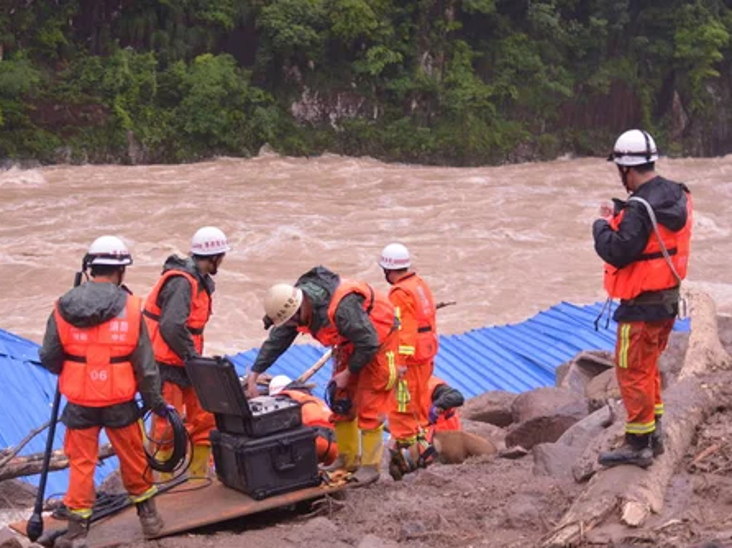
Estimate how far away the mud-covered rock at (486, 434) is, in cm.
980.5
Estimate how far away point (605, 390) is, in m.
9.762
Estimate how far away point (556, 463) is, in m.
6.922
